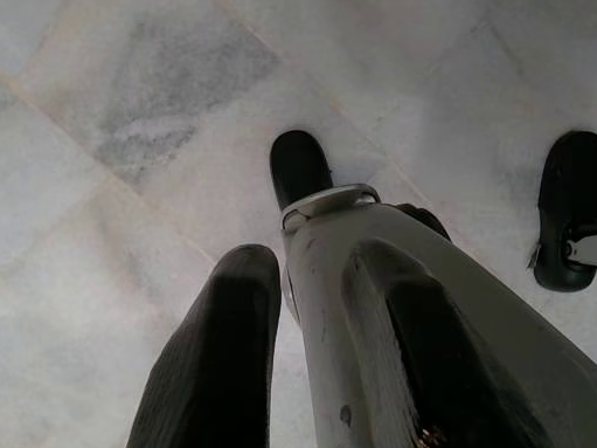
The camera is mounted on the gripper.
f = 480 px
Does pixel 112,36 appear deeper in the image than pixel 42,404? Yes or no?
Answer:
No
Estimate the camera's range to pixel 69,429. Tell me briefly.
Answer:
Maybe 69.3 cm.
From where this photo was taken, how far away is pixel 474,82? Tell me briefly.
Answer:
About 60.6 cm.
